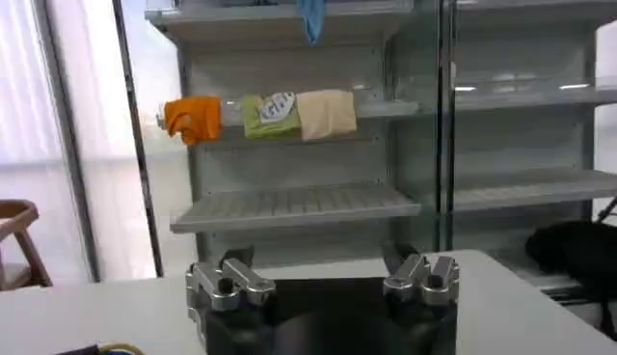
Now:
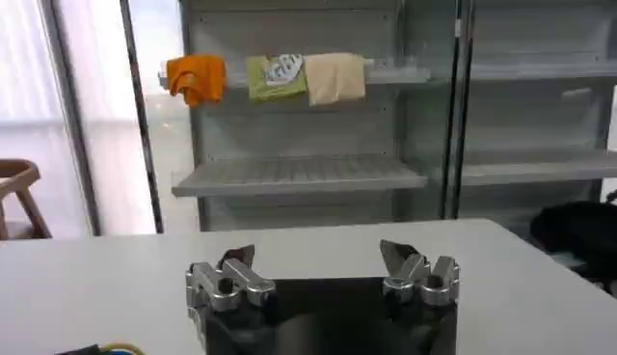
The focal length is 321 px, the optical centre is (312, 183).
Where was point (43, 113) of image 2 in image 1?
[42, 153]
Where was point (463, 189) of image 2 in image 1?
[455, 216]
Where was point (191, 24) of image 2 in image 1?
[187, 66]
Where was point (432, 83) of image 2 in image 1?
[420, 114]
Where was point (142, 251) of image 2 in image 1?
[143, 296]
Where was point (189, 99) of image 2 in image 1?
[186, 138]
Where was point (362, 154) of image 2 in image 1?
[356, 183]
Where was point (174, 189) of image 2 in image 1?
[172, 225]
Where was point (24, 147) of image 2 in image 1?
[23, 187]
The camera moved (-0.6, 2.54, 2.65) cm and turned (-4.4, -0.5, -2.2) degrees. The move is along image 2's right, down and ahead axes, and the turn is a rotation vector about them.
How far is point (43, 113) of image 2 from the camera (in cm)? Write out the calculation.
Match in image 1: (42, 153)
Lens distortion: small
Without the rotation = (42, 153) rotated by (4.4, 0.5, 2.2) degrees = (46, 118)
Disparity in y = 118 − 113 = 5 px, too small to triangulate
Depth by eye ≈ 163.2 cm
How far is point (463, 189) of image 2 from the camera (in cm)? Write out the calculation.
Match in image 1: (455, 216)
Lens distortion: small
Without the rotation = (455, 216) rotated by (4.4, 0.5, 2.2) degrees = (457, 197)
Disparity in y = 197 − 189 = 8 px, too small to triangulate
Depth by eye ≈ 149.9 cm
